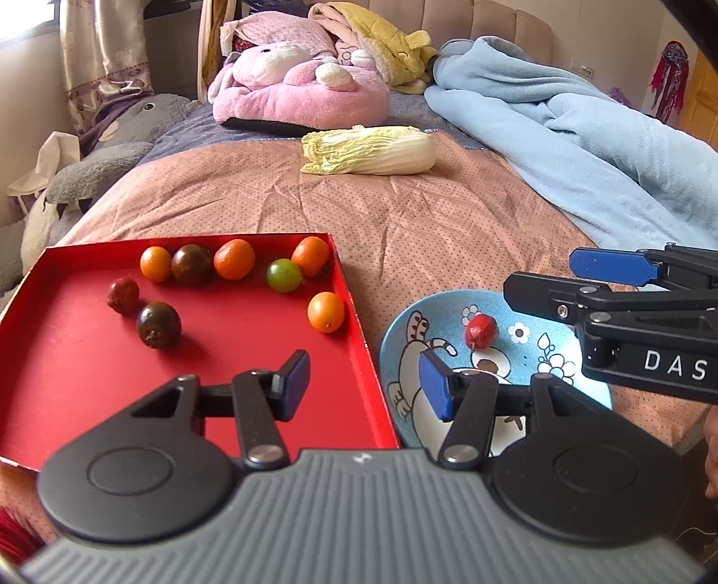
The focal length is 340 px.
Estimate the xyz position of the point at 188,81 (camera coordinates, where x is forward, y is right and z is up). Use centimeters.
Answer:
(145.9, -99.5, 109.6)

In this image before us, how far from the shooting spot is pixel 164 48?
4.051 ft

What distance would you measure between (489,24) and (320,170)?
74.96 inches

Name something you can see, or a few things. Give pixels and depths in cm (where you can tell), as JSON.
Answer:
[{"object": "shallow red tray", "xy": [67, 382]}, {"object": "blue plate", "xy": [404, 324], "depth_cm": 27.0}, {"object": "single glossy red fruit", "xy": [481, 331], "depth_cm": 27.1}, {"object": "wrinkled dark red fruit", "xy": [123, 294], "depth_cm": 23.2}, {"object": "pinkish dotted bedspread", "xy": [448, 224], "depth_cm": 41.6}]

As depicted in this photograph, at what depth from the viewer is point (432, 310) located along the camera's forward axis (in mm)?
291

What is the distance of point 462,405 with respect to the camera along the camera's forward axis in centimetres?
8.3

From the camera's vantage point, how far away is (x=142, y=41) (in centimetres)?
90.7

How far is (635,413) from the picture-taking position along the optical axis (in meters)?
0.224

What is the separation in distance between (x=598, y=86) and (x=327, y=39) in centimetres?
230.5

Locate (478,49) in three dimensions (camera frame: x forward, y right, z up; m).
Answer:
(0.698, 0.302, 0.599)

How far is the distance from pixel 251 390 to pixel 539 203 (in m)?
0.546

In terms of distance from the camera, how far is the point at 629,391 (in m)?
0.248

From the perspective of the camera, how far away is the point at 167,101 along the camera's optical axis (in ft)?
3.385

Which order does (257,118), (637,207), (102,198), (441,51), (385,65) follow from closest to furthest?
(637,207)
(102,198)
(257,118)
(385,65)
(441,51)

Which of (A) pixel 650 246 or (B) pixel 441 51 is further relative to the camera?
(B) pixel 441 51

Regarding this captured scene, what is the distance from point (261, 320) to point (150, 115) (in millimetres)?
1175

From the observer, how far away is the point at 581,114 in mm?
491

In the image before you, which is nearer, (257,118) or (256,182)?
(256,182)
